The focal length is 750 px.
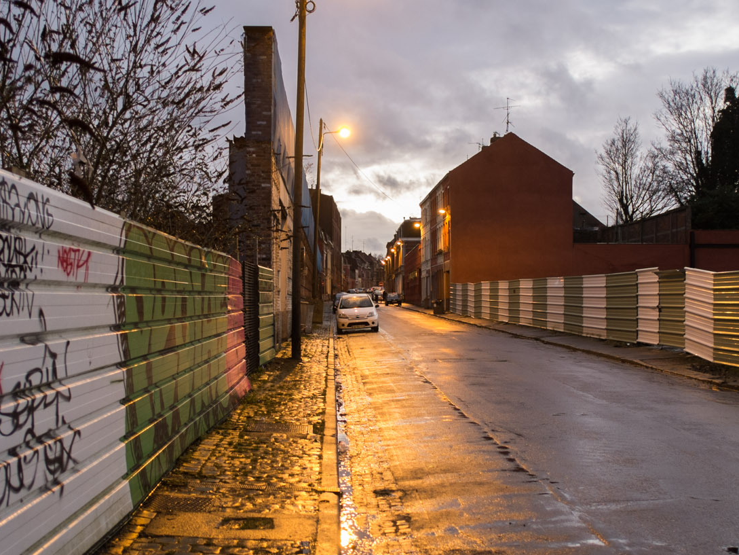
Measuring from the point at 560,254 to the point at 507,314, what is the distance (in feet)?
53.7

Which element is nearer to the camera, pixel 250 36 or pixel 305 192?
pixel 250 36

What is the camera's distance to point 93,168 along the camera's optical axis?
6.67 m

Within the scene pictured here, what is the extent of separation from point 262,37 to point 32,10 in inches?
636

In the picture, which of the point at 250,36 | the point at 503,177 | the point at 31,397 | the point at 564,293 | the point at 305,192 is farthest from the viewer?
the point at 503,177

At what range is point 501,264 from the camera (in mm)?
51947

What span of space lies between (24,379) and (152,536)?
1.75 m

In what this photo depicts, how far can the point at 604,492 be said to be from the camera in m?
5.91

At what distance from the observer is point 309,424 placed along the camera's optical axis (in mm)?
9177

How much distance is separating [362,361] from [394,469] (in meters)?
11.2

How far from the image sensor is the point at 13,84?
5.21m

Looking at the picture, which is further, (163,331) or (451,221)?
(451,221)

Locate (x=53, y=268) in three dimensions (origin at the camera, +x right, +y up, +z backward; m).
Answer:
(-1.65, 0.05, -3.95)

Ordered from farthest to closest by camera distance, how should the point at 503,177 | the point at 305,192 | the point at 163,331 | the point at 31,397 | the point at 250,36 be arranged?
the point at 503,177, the point at 305,192, the point at 250,36, the point at 163,331, the point at 31,397

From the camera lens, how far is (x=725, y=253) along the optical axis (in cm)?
4616

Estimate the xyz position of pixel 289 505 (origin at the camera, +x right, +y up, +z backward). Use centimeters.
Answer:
(-61, -174, -575)

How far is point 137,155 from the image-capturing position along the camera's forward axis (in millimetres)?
7307

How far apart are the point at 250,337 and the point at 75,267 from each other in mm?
9262

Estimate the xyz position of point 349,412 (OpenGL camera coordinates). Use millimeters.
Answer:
(-274, -1904, -10541)

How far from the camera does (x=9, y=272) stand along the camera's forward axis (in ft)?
11.3

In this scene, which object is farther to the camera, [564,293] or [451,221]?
[451,221]

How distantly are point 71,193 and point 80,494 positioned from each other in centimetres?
343

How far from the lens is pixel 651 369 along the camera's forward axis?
51.0 feet
